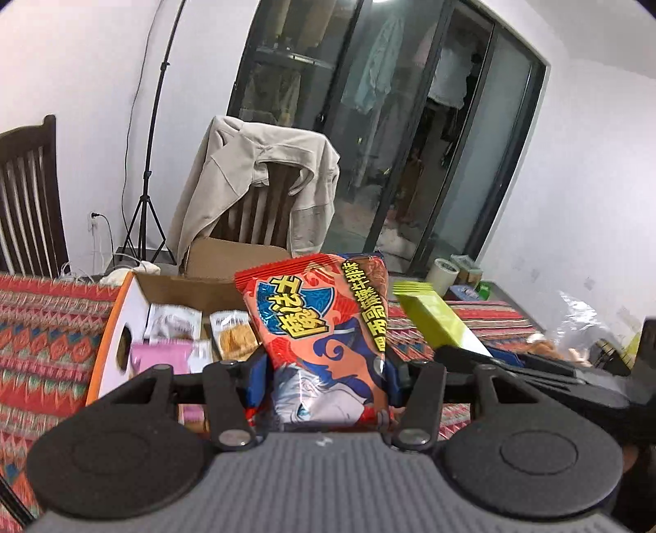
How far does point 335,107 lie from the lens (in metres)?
1.66

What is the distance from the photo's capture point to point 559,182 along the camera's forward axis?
77.28 inches

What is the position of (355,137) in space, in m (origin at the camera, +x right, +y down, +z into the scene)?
(0.212, -0.964, 2.032)

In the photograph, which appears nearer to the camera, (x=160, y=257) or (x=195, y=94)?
(x=195, y=94)

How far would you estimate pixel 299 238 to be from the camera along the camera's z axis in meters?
1.17

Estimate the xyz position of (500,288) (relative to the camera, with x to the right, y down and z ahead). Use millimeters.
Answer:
(1628, 147, 2520)

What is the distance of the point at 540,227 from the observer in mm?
2168

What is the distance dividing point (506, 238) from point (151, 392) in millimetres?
2926

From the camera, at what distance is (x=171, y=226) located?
107.1cm

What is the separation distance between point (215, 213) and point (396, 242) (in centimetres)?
202.0

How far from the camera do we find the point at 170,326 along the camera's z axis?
35.8 cm

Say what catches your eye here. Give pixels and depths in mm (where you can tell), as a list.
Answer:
- open cardboard box (122, 315): 299 mm
- red snack packet (320, 328): 127 mm
- light stand (147, 175): 1306 mm
- beige jacket (235, 160): 963 mm
- clear plastic bag (581, 324)
- tape roll (445, 273): 2139 mm

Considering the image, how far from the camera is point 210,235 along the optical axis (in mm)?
1081

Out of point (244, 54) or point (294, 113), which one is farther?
point (294, 113)

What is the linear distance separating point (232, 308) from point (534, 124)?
2893 mm

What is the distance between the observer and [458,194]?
2267 mm

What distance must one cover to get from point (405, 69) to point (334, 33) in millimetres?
579

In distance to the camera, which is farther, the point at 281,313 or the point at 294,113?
the point at 294,113
